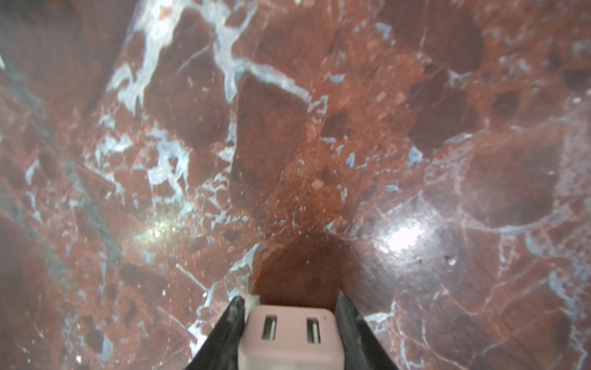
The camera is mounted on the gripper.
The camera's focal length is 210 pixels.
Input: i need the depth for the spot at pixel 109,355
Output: 5 in
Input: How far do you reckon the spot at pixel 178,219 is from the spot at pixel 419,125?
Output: 4 in
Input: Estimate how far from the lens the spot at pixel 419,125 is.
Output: 3 in
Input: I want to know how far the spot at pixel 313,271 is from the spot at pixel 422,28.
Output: 4 in
